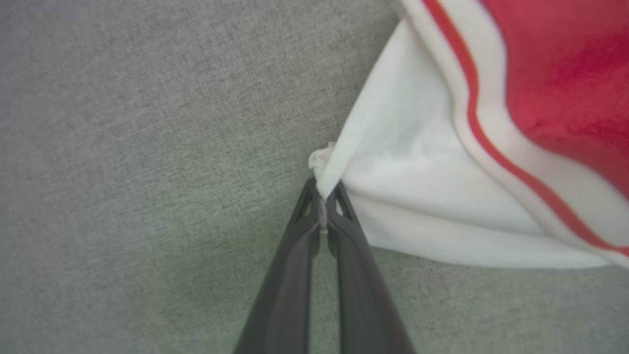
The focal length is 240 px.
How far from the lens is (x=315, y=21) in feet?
0.27

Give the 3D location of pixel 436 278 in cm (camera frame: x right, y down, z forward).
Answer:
(4.8, 4.3, 9.3)

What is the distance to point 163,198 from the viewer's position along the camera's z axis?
0.10 meters

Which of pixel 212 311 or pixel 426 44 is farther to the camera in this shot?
pixel 212 311

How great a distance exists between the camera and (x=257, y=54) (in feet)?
0.28

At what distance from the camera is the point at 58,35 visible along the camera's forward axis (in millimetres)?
94

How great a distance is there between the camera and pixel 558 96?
0.08 m

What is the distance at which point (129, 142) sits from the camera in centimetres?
9.5

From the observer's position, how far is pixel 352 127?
0.280 feet

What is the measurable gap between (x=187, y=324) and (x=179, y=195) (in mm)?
60

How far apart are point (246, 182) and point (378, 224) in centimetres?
5.4

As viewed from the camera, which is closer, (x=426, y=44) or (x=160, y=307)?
(x=426, y=44)

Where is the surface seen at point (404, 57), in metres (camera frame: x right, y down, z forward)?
(0.032, -0.039, 0.083)

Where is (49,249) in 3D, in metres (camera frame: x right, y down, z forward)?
(-0.127, 0.039, 0.108)

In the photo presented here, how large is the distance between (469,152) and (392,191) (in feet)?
0.10

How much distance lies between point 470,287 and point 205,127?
0.12 meters

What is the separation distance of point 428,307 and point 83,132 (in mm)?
160

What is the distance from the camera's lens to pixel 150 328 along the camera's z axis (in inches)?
4.21

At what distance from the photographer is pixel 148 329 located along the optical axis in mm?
107
